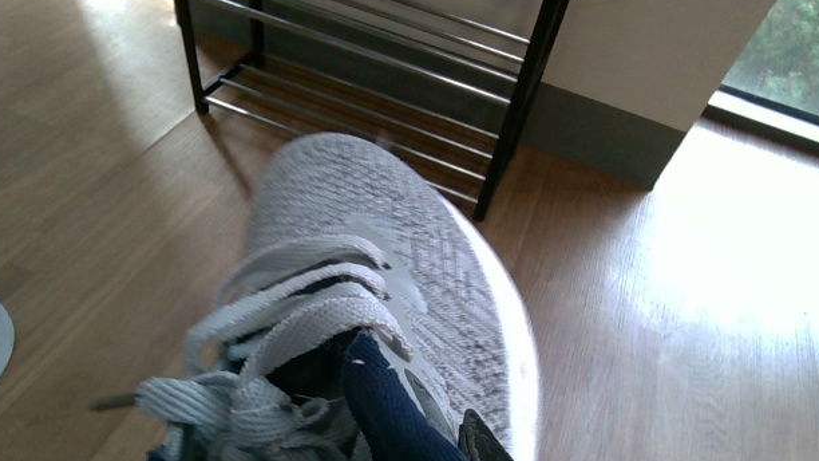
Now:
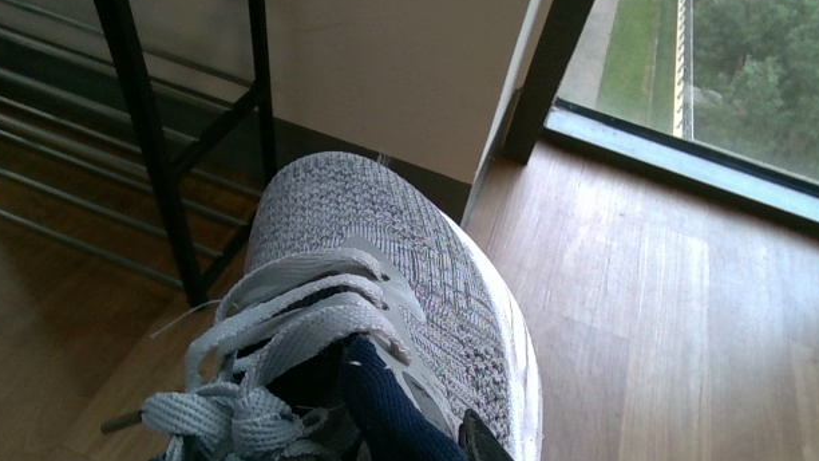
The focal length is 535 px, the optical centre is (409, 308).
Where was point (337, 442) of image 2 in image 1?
moved
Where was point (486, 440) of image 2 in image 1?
on the gripper
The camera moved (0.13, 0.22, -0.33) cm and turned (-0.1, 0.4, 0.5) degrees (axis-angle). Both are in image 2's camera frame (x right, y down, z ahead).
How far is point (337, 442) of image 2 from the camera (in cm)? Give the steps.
Same point in image 1: it moved, so can't triangulate
Estimated depth ≈ 9.4 cm
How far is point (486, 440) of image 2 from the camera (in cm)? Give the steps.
Same point in image 1: it moves with the camera, so can't triangulate
Estimated depth ≈ 8.4 cm
